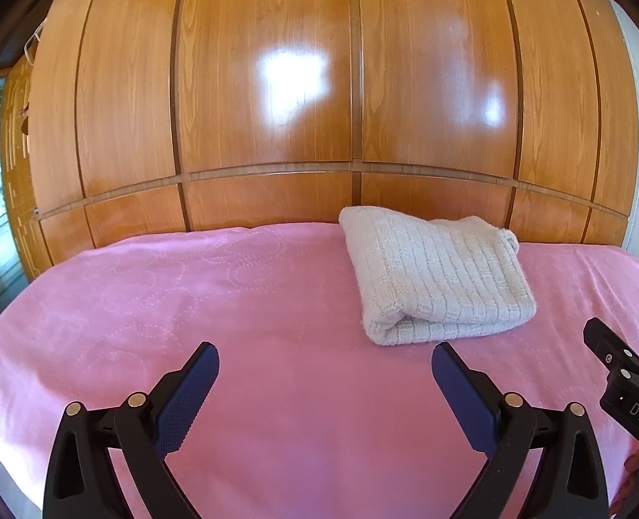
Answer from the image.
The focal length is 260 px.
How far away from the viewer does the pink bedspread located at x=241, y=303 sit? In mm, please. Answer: 335 mm
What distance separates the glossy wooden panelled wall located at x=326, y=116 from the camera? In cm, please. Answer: 47.5 cm
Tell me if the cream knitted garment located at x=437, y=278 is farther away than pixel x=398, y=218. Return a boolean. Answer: false
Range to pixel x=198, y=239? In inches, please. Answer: 20.4 in
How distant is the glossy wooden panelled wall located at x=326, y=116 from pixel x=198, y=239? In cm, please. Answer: 37.1 cm
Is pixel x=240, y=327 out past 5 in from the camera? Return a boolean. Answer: true
